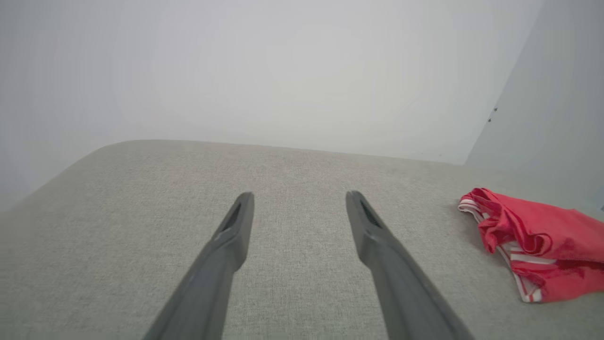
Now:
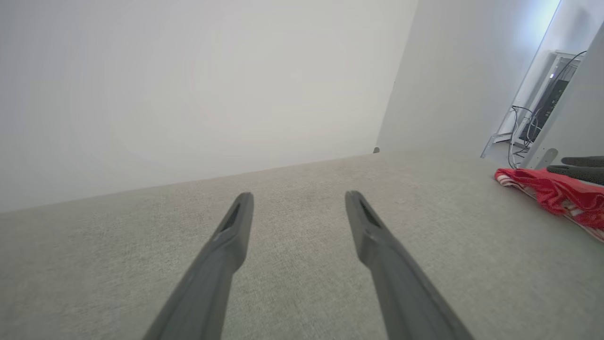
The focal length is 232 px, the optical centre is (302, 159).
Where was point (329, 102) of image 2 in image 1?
[425, 115]
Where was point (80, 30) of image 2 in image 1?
[282, 53]
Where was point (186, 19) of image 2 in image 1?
[338, 50]
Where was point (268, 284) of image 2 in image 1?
[368, 190]
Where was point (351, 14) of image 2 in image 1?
[457, 49]
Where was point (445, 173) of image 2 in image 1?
[514, 183]
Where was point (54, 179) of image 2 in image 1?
[244, 133]
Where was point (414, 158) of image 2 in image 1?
[490, 169]
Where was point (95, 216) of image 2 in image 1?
[280, 149]
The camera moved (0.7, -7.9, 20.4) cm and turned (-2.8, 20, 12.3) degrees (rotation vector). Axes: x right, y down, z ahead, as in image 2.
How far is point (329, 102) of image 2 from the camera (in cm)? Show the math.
Same point in image 1: (425, 115)
Lens distortion: small
Without the rotation = (425, 115) rotated by (2.8, -20, -12.3) degrees = (324, 93)
Shift in y = 93 - 102 = -9 px, too small to triangulate
Estimated depth ≈ 58.4 cm
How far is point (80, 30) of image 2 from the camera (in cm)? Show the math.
Same point in image 1: (282, 53)
Lens distortion: too large to triangulate
Estimated depth ≈ 30.2 cm
